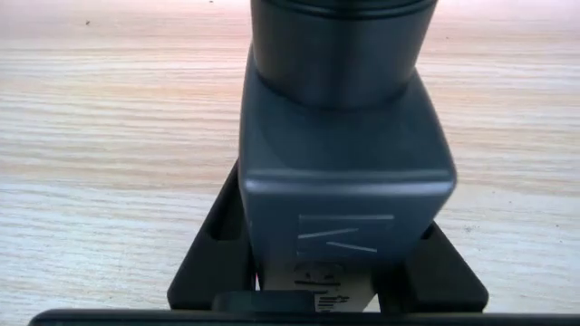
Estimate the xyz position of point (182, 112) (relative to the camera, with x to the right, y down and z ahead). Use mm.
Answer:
(-74, -35, 209)

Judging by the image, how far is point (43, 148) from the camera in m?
0.190

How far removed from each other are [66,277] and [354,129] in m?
0.158

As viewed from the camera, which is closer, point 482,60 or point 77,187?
point 77,187

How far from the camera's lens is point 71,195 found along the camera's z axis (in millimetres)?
169

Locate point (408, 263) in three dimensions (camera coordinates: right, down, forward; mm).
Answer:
(31, 26, 76)

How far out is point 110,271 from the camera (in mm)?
143

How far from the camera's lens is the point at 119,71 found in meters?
0.239

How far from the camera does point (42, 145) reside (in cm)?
19.2

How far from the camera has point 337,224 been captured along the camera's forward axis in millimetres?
61

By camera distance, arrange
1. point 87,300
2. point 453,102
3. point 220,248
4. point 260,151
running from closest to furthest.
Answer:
point 260,151
point 220,248
point 87,300
point 453,102

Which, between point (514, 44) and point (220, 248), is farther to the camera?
point (514, 44)

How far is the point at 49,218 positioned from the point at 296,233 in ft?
0.537

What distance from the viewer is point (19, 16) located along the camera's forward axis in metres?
0.296

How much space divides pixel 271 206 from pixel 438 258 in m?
0.051

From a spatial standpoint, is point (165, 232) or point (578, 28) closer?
point (165, 232)

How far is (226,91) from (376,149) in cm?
18.5

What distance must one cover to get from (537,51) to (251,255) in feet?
1.019

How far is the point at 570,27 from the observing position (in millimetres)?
277

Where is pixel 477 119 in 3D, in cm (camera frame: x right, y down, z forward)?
(13.2, -3.0, 20.4)

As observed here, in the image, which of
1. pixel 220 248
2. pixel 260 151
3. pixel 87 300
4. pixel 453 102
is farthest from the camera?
pixel 453 102

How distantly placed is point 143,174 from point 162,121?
0.144ft

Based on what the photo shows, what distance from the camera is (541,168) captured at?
0.181 metres
